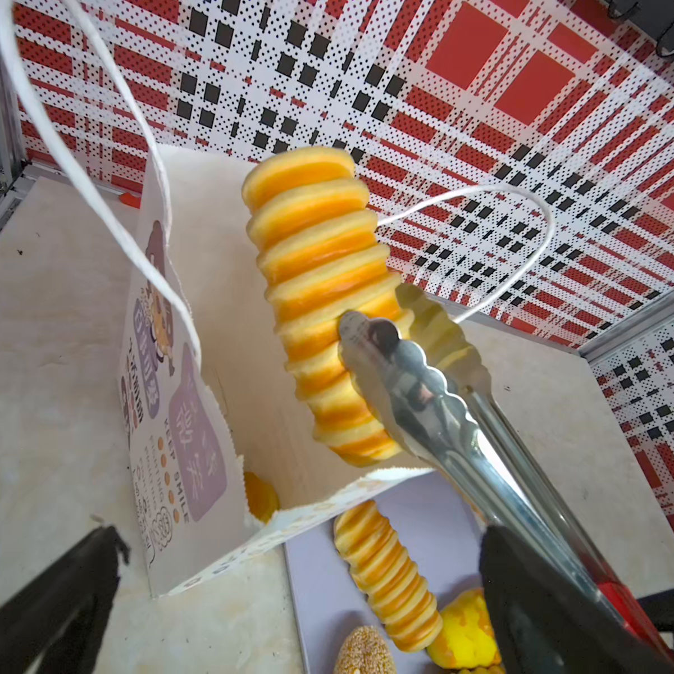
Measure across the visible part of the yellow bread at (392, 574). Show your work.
Real size ~ 6.1 cm
Endpoints: (364, 592), (413, 562)
Size in the image = sqrt((413 - 364)**2 + (592 - 562)**2) = 57 px
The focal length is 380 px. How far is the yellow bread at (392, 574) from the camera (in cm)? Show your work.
Distance = focal length * real size / size in the image = 380 * 6.1 / 57 = 40.7 cm
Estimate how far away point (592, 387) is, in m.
0.816
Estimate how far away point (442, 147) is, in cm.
56.8
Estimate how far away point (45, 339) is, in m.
0.414
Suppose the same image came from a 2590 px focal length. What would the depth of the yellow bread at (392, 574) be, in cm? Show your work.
Distance = focal length * real size / size in the image = 2590 * 6.1 / 57 = 277.2 cm
